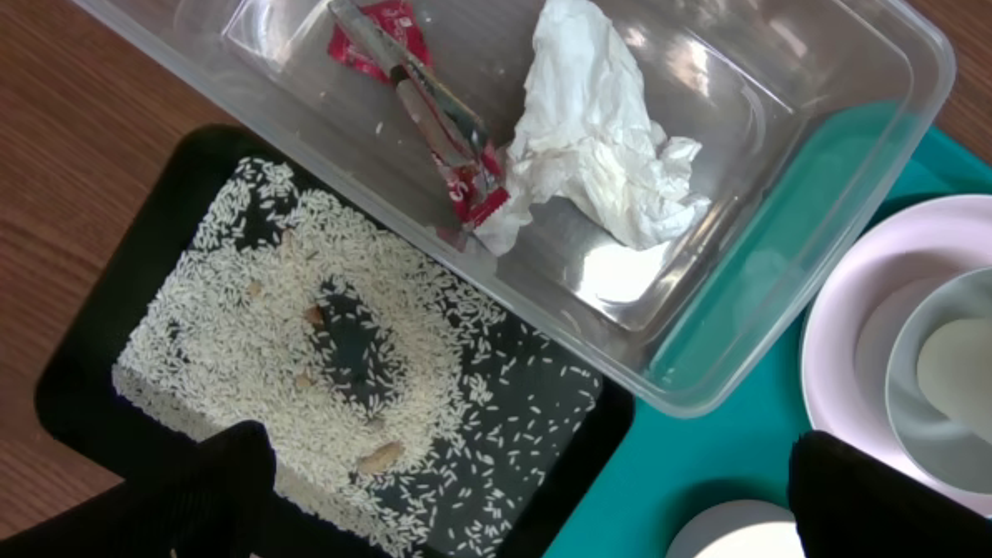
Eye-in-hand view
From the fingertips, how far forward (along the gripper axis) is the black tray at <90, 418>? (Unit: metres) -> 0.168 metres
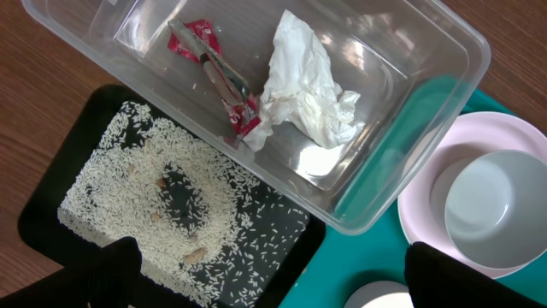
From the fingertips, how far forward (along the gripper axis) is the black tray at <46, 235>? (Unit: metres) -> 0.168 metres
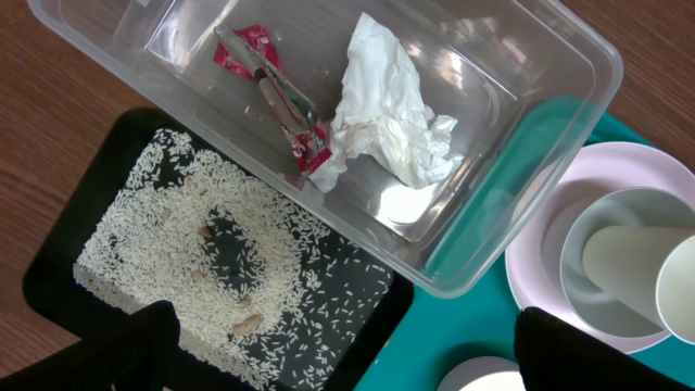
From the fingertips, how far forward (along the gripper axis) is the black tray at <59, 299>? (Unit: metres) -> 0.168 metres
